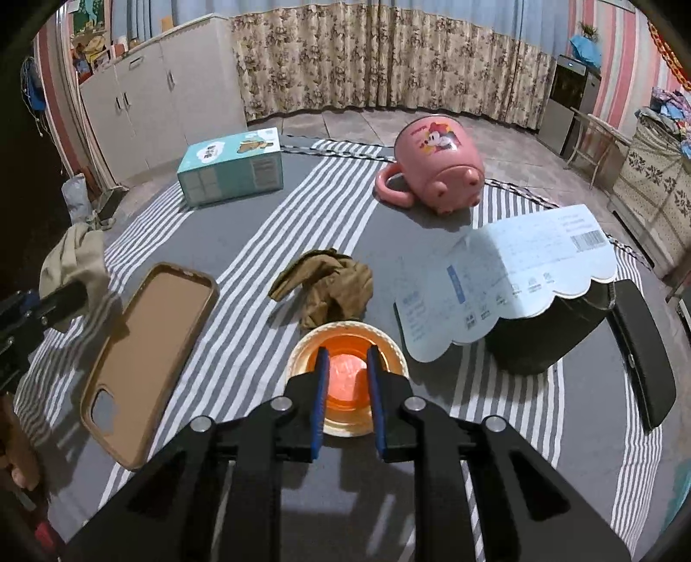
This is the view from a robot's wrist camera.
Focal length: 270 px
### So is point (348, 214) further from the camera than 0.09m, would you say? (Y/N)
Y.

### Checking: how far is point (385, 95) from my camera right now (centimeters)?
175.3cm.

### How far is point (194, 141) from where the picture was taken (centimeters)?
Depth: 125.2cm.

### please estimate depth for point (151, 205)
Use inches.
It's 9.9in away.

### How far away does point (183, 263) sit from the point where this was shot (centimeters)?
I'd say 19.4cm.

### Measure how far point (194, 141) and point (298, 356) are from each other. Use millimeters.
That's roughly 1700mm.

